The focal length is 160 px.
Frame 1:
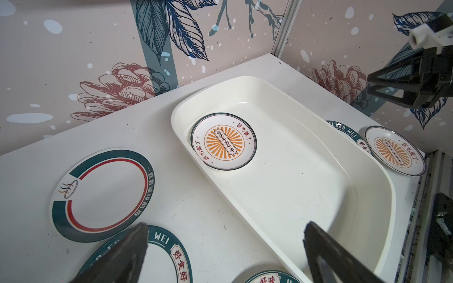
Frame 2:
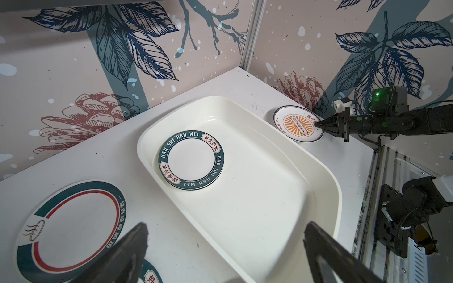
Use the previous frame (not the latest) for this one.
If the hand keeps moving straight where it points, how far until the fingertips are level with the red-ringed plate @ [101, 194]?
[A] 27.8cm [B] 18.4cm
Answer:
B
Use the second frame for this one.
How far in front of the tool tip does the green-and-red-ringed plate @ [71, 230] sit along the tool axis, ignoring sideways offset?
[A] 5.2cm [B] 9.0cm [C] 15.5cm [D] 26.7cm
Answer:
C
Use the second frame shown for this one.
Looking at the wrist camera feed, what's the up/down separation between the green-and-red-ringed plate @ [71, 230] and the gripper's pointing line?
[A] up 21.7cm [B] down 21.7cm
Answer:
B
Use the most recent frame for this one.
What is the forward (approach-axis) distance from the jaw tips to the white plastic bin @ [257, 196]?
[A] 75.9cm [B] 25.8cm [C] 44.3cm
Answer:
B
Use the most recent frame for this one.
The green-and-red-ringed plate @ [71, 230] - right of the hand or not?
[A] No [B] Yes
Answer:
A
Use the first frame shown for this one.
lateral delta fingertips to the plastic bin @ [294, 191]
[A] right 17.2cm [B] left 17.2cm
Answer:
A
